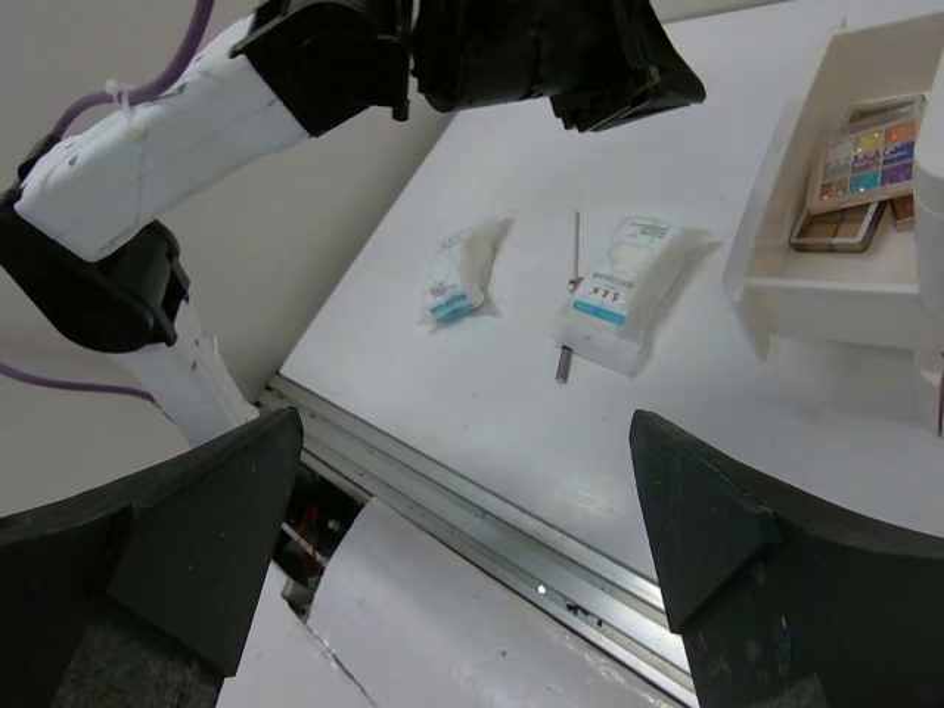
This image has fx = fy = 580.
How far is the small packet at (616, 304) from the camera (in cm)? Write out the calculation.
True size ≈ 15.5 cm
Edge pixels: (588, 358), (661, 222)
Apparent size = sqrt((661 - 588)^2 + (358 - 222)^2) = 154 px
Depth = focal length * true size / apparent size = 580 * 15.5 / 154 = 58.4 cm
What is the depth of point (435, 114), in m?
1.067
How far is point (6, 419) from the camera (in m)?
0.710
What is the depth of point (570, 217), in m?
0.716
